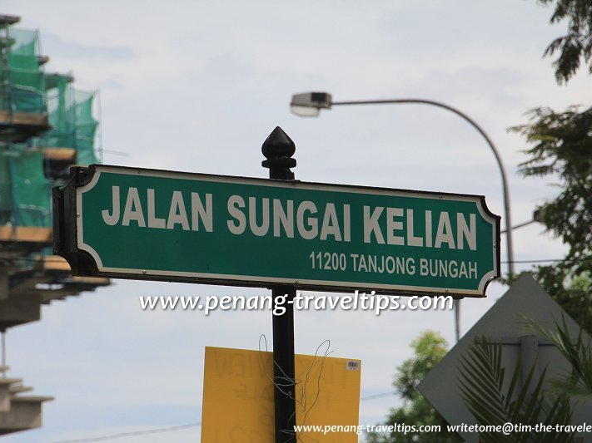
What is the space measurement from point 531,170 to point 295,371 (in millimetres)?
13956

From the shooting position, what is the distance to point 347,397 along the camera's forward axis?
487cm

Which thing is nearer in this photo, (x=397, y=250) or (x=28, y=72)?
(x=397, y=250)

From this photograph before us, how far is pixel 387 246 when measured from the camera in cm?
497

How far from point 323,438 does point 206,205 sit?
1083mm

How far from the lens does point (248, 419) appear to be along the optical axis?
471 cm

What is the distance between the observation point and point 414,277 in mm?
4956

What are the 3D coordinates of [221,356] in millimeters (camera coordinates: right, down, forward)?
(-306, 553, 4680)

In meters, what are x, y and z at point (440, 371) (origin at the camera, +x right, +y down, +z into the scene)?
(0.71, 0.73, 5.60)

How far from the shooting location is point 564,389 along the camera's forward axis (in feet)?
17.9

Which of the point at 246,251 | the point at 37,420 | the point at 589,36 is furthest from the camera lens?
the point at 37,420

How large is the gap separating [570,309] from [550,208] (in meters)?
1.70

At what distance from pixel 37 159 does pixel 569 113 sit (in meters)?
32.5

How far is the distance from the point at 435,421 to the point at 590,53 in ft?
34.9

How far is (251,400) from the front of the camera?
15.5ft

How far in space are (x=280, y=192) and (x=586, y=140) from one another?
44.8 feet

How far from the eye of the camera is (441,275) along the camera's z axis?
499 cm

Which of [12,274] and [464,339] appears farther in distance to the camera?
[12,274]

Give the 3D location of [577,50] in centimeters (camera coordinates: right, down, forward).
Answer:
(451, -275, 1839)

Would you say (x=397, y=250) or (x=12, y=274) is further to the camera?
(x=12, y=274)

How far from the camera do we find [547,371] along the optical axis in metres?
5.71

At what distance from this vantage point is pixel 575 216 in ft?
59.3

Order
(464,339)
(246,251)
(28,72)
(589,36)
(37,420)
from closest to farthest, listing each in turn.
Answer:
1. (246,251)
2. (464,339)
3. (589,36)
4. (28,72)
5. (37,420)
